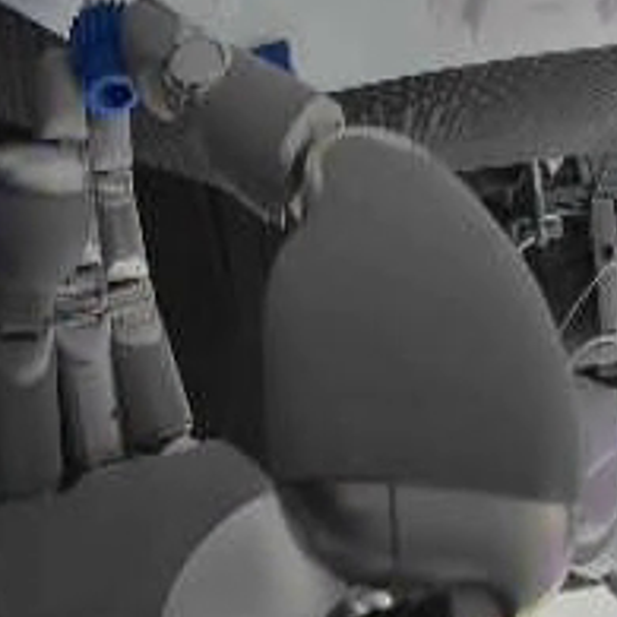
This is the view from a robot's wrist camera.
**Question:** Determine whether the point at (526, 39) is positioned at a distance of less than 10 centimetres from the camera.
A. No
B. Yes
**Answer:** A. No

